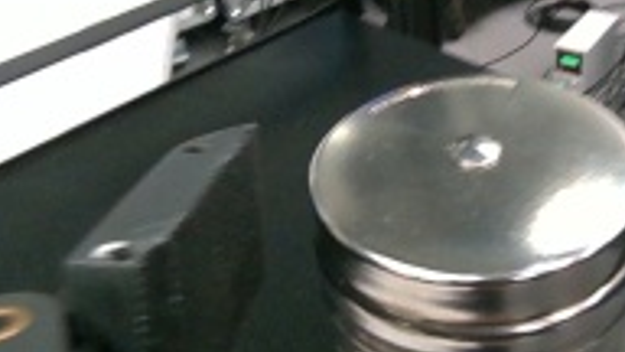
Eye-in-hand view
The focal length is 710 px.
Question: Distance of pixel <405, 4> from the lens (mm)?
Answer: 1357 mm

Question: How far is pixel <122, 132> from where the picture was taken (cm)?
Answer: 24.9 cm

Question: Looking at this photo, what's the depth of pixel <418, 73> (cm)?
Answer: 25.4 cm

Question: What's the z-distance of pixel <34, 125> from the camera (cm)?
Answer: 163.2 cm

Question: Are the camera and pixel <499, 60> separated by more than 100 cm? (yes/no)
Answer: yes

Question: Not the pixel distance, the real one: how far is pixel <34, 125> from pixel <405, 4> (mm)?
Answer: 850 mm

